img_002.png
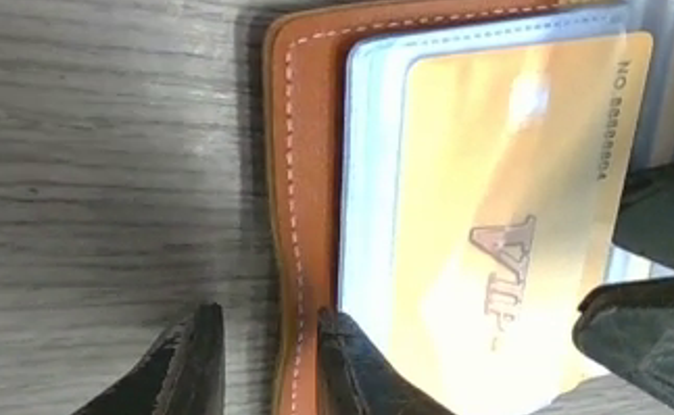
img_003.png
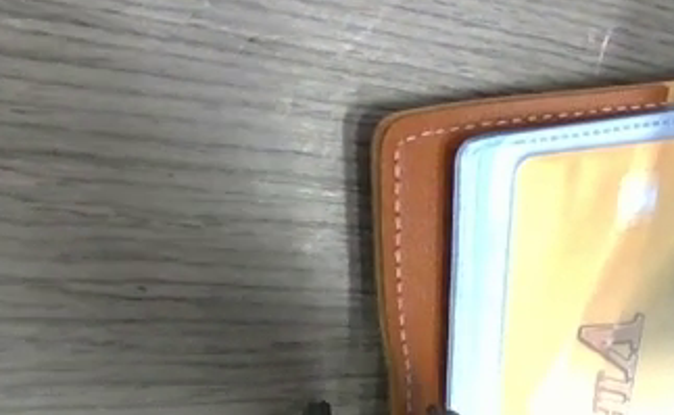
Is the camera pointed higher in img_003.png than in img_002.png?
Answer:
yes
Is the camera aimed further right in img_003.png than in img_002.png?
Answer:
no
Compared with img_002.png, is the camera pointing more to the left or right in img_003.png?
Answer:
left
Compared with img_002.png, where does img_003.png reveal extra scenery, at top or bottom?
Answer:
top
